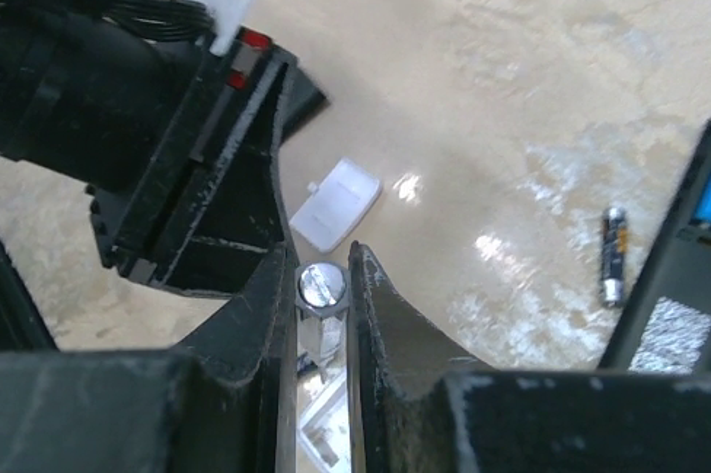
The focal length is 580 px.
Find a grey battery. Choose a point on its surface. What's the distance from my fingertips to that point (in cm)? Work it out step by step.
Where the fingertips would meet: at (323, 257), depth ~ 14.9 cm
Grey battery: at (614, 219), depth ~ 25.0 cm
Forward = object depth - fingertip depth = 25.0 - 14.9 = 10.1 cm
Right of the fingertips ~ 12.6 cm
Down from the fingertips ~ -0.4 cm
Total distance = sqrt(forward**2 + right**2 + down**2) = sqrt(10.1**2 + 12.6**2 + (-0.4)**2) = 16.2 cm
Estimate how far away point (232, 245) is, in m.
0.222
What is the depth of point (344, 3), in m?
0.377
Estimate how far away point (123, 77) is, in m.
0.182
